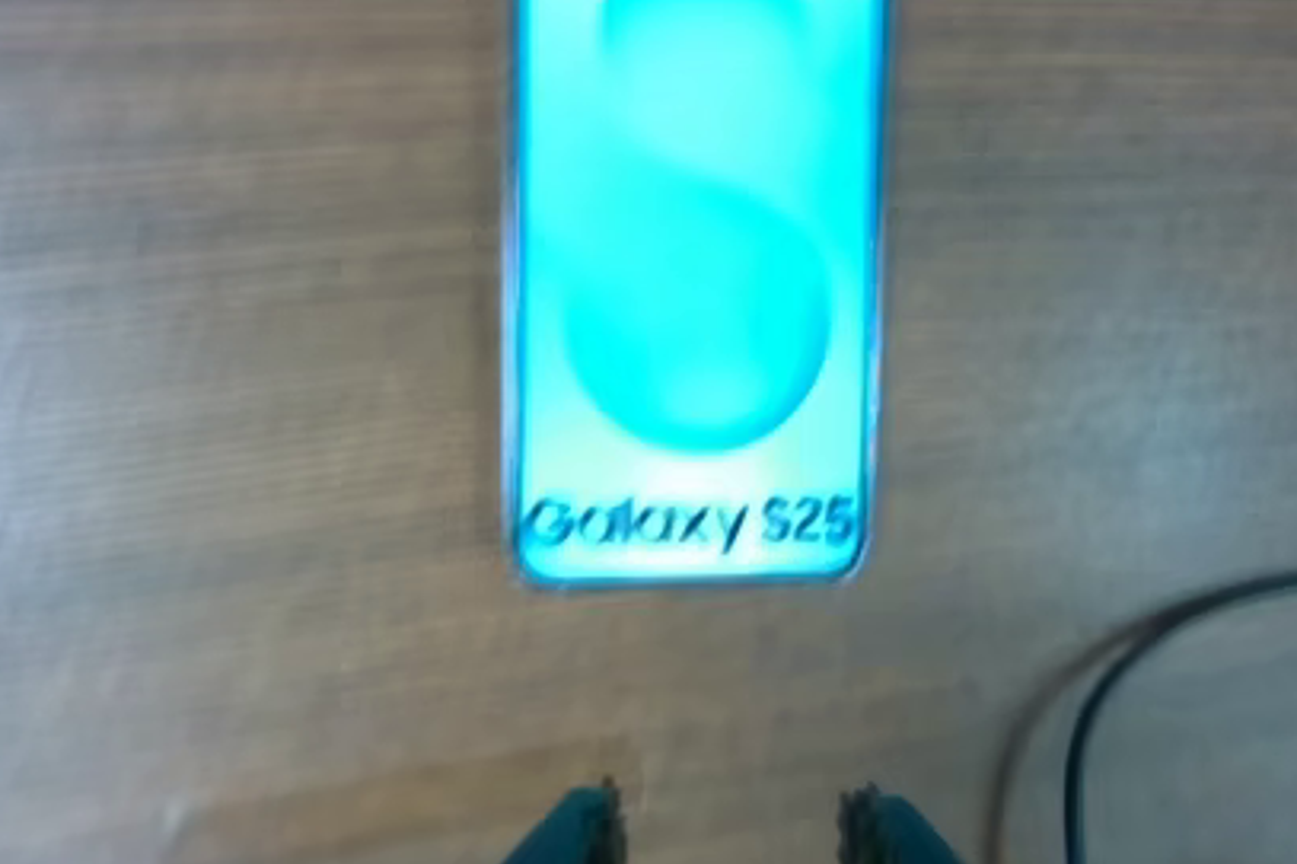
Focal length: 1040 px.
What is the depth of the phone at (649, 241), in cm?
19.7
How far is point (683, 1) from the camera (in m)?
0.187
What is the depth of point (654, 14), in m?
0.186
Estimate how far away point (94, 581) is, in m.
0.180
